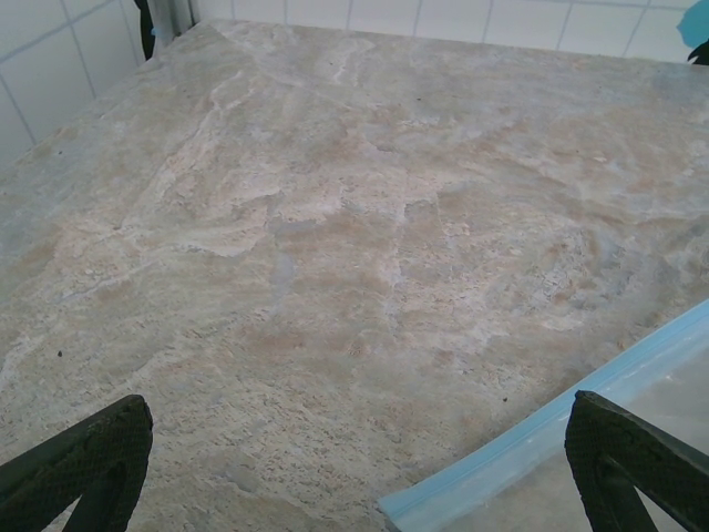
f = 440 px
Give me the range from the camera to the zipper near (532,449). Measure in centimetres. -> 14.3
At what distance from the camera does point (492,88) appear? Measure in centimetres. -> 35.4
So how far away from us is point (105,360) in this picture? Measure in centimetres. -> 16.0
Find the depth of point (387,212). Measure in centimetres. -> 23.1
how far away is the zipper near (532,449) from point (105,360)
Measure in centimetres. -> 15.5
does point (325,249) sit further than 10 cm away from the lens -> yes
